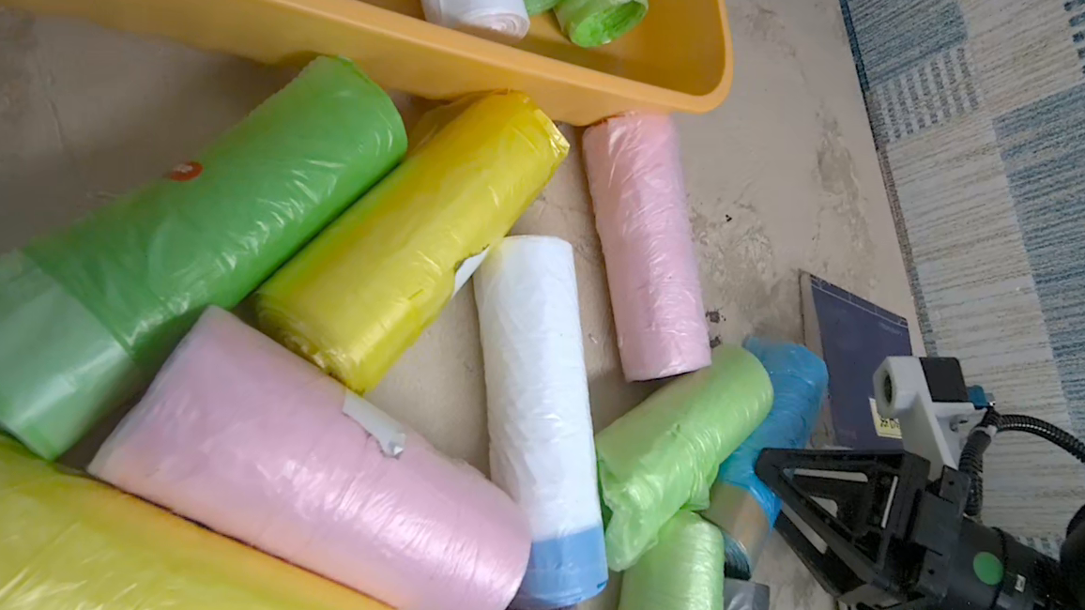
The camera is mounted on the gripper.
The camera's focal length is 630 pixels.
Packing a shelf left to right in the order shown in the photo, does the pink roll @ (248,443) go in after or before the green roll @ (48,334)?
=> after
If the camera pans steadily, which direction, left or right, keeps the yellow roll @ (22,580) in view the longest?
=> left
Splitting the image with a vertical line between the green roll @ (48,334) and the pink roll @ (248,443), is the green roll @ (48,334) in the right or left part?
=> left
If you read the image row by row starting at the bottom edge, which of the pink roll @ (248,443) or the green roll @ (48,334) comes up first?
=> the pink roll
